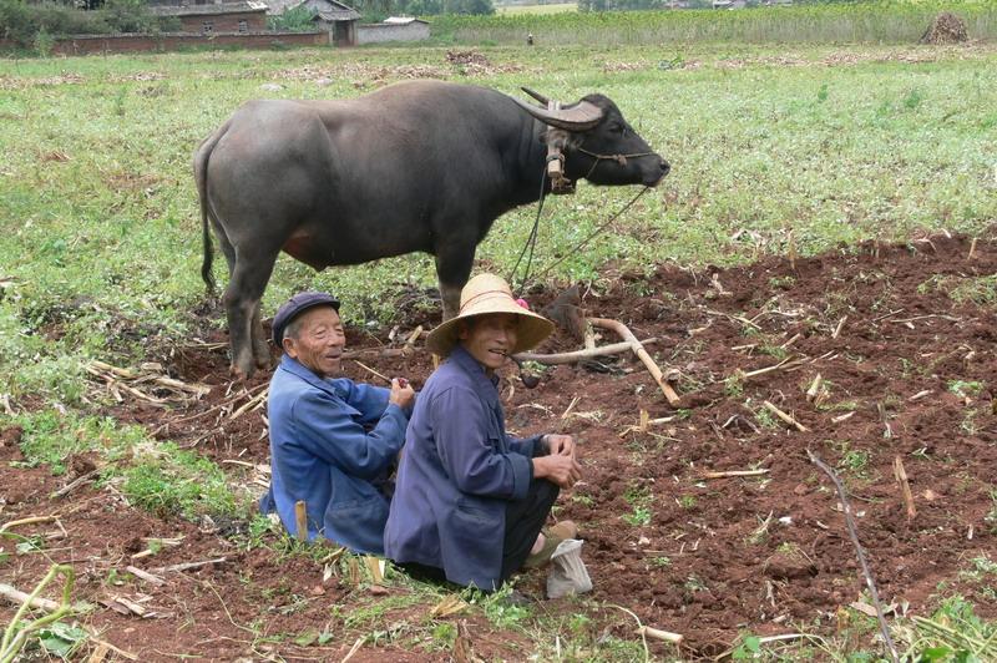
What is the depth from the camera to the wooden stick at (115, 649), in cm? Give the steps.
Edges: (89, 657), (138, 657)
Actual size across the view ~ 14.6 cm
Apparent size = 138 - 89 = 49 px
Focal length ~ 2240 px
Depth = focal length * actual size / apparent size = 2240 * 14.6 / 49 = 667.4 cm
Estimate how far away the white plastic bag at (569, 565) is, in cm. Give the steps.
Edges: (569, 538), (569, 596)
Actual size across the view ~ 22.3 cm
Apparent size = 596 - 538 = 58 px
Depth = focal length * actual size / apparent size = 2240 * 22.3 / 58 = 861.2 cm
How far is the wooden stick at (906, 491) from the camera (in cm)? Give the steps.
Edges: (895, 457), (914, 518)
Actual size across the view ~ 26.0 cm
Apparent size = sqrt((914 - 895)**2 + (518 - 457)**2) = 64 px
Depth = focal length * actual size / apparent size = 2240 * 26.0 / 64 = 910.0 cm
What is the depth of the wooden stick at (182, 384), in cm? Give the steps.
Edges: (154, 379), (210, 392)
Actual size across the view ~ 34.0 cm
Apparent size = sqrt((210 - 154)**2 + (392 - 379)**2) = 57 px
Depth = focal length * actual size / apparent size = 2240 * 34.0 / 57 = 1336.1 cm
